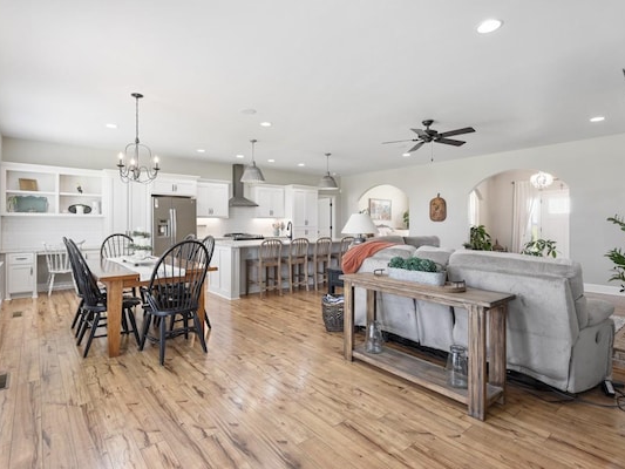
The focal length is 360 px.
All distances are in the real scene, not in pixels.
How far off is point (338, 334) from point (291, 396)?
1376 mm

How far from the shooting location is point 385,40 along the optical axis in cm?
283

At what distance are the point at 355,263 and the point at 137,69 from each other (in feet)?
8.96

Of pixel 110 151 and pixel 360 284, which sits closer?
pixel 360 284

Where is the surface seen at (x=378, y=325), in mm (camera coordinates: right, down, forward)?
(548, 766, 3068)

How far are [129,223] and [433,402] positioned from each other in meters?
5.98

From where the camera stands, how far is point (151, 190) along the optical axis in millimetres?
6694

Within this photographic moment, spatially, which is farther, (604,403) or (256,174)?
(256,174)

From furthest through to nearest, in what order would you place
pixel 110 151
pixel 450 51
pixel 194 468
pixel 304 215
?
pixel 304 215, pixel 110 151, pixel 450 51, pixel 194 468

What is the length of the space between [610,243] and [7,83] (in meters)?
8.65

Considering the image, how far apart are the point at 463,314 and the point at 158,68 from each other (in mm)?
3335

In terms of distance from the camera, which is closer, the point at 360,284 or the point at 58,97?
the point at 360,284

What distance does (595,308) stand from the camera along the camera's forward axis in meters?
2.57

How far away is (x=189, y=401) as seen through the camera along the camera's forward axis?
7.55 ft

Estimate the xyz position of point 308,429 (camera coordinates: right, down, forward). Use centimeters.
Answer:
(-2, 110, 203)

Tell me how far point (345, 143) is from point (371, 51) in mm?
3412

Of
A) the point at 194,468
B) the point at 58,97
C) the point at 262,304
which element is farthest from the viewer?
the point at 262,304

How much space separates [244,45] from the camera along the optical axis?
9.31ft

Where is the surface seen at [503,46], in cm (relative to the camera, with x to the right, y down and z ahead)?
(153, -151, 297)

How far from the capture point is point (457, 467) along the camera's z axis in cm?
175

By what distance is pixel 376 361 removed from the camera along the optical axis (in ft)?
9.20

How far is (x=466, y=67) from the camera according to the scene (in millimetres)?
3358

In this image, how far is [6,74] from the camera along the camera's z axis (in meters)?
3.30
